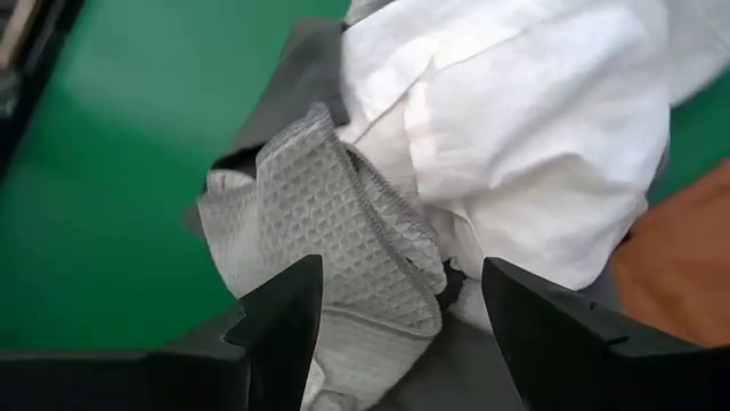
Query: gap between jaw tips and the white towel seen at (514, 126), in centimeters?
Result: 9 cm.
Query: What lateral correction lines the TCP up with the light grey waffle-weave towel seen at (325, 239), in centimeters?
Result: Left by 3 cm.
Query: How far should I advance the hand so its fingertips are level with the light grey waffle-weave towel seen at (325, 239), in centimeters?
Result: 8 cm.
